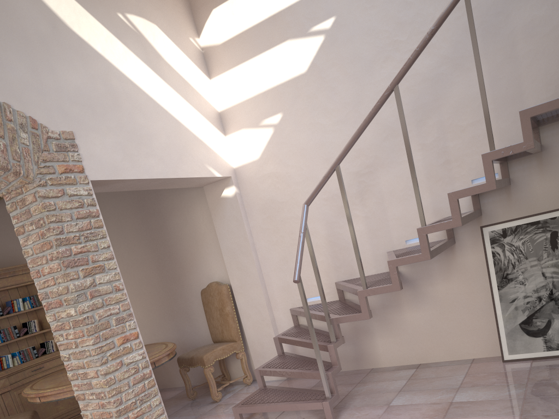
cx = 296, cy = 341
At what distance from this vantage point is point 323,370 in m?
3.83

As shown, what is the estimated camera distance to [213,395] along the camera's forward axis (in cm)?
527

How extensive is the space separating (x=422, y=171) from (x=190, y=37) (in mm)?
2620

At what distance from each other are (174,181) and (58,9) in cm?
148

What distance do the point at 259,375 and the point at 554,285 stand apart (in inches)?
103

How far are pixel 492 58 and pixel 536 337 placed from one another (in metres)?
2.22

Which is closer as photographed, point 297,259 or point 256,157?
point 297,259

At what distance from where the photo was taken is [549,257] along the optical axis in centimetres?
392

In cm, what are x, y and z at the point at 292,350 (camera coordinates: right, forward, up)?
(-4, 549, -10)

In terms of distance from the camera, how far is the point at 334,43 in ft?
14.2

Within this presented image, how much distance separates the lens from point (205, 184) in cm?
519

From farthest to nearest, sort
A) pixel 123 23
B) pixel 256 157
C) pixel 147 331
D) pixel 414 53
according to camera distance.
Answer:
pixel 147 331, pixel 256 157, pixel 123 23, pixel 414 53

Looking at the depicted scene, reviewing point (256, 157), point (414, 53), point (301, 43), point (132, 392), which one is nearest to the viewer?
point (414, 53)

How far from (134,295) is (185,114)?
2.57 metres

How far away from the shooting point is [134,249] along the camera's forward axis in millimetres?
6138

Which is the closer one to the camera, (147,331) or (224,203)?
(224,203)

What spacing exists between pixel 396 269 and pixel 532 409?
4.45 feet

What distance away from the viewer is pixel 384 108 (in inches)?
169

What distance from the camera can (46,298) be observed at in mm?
3517

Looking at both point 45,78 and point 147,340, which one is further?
point 147,340

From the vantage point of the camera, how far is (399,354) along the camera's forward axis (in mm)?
4905

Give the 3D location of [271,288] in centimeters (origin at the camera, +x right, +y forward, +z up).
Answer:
(-27, 538, 58)

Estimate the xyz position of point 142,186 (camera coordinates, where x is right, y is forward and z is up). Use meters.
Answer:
(-1.36, 4.38, 1.37)
